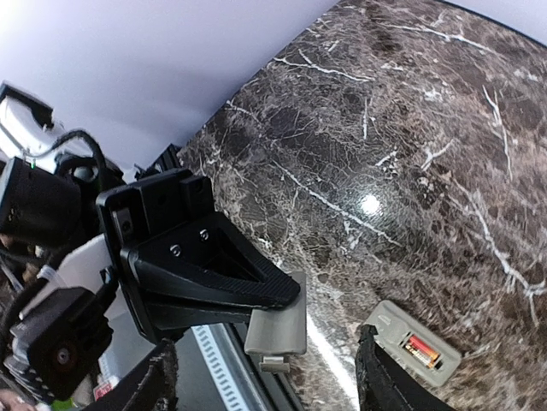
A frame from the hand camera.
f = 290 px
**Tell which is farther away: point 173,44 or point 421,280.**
Between point 173,44 and point 421,280, the greater distance from the camera belongs to point 173,44.

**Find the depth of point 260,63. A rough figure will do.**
The estimated depth of point 260,63 from the camera is 28 inches.

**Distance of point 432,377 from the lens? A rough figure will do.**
The camera sees point 432,377 at a depth of 10 inches.

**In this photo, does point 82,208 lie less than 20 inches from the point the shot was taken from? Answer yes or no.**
yes

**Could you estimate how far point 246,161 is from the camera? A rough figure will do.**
In camera coordinates, point 246,161 has a depth of 23 inches.

